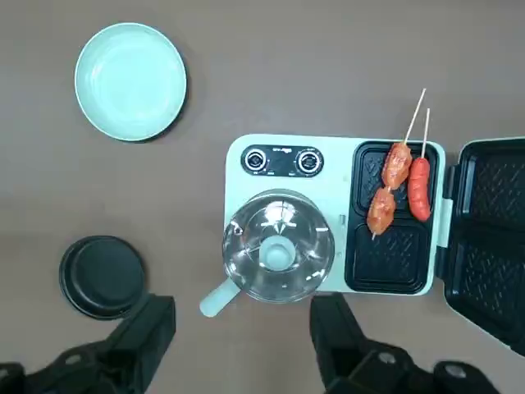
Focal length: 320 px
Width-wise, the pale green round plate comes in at 19.8 centimetres.
